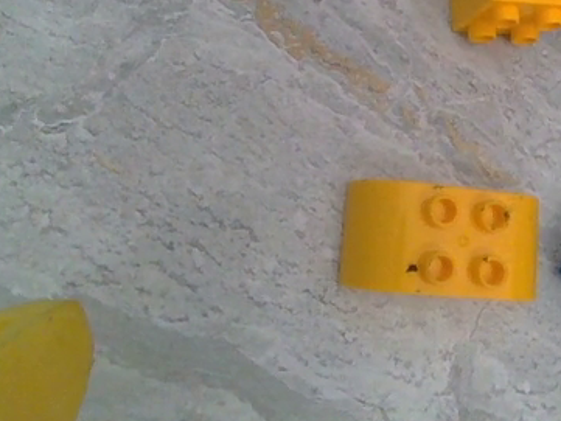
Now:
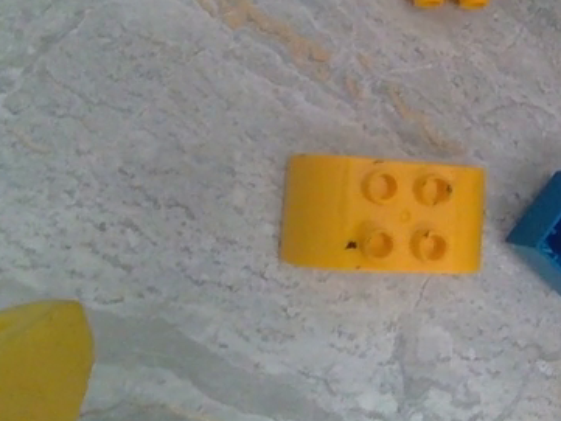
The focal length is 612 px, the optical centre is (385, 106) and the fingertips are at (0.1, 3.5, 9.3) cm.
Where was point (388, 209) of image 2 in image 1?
[447, 233]
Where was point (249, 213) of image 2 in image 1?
[310, 237]
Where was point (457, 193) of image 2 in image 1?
[515, 219]
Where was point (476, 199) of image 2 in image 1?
[532, 227]
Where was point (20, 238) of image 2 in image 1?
[94, 254]
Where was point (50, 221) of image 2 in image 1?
[122, 238]
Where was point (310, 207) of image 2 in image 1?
[370, 230]
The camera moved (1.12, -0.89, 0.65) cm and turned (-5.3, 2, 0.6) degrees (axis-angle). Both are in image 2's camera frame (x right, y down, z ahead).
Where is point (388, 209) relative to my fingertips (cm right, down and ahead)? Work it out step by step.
In image 1: (447, 233)
Lens distortion: small
Corrected for the turn = (447, 233) rotated by (5.3, -2, -0.6) degrees = (426, 174)
Disparity in x = 426 - 388 = 38 px
Pixels from centre = 426 - 385 = 41 px
Depth = (focal length × move right - pixels from centre × move ahead) / disparity = (612 × 1.12 - 41 × 0.65) / 38 = (685.44 - 26.65) / 38 = 658.79 / 38 = 17.3 cm
Right of the camera = (x - centre x) × depth / focal length = (388 - 385) × 17.3 / 612 = 0.1 cm
Down from the camera = (y - centre y) × depth / focal length = (209 - 106) × 17.3 / 612 = 2.9 cm
Offset = (right, down, depth) - fingertips = (0.1, 2.9, 17.3) - (0.1, 3.5, 9.3) = (0.0, -0.6, 8.0) cm
Between the fingers? no
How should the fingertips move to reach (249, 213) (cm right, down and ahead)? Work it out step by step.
In image 1: (310, 237)
Lens distortion: small
Corrected for the turn = (310, 237) rotated by (5.3, -2, -0.6) degrees = (291, 180)
Disparity in x = 291 - 249 = 42 px
Pixels from centre = 291 - 385 = -94 px
Depth = (focal length × move right - pixels from centre × move ahead) / disparity = (612 × 1.12 - (-94) × 0.65) / 42 = (685.44 - (-61.1)) / 42 = 746.54 / 42 = 17.8 cm
Right of the camera = (x - centre x) × depth / focal length = (249 - 385) × 17.8 / 612 = -4.0 cm
Down from the camera = (y - centre y) × depth / focal length = (213 - 106) × 17.8 / 612 = 3.1 cm
Offset = (right, down, depth) - fingertips = (-4.0, 3.1, 17.8) - (0.1, 3.5, 9.3) = (-4.1, -0.4, 8.5) cm
Between the fingers? no
